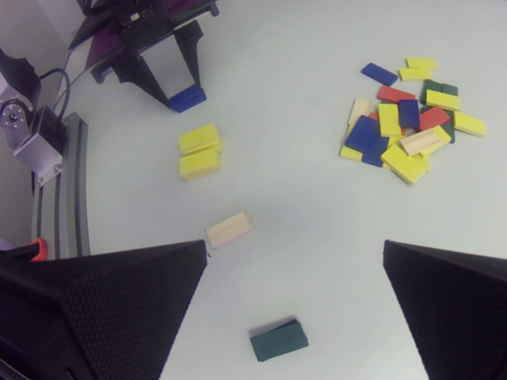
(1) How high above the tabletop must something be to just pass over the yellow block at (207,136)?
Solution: Its top is 2.3cm up.
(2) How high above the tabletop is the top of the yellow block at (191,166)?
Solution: It reaches 1.8cm.
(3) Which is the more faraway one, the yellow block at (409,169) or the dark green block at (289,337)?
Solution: The yellow block is the farther one.
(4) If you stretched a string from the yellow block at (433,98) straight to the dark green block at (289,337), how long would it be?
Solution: ~28.5cm
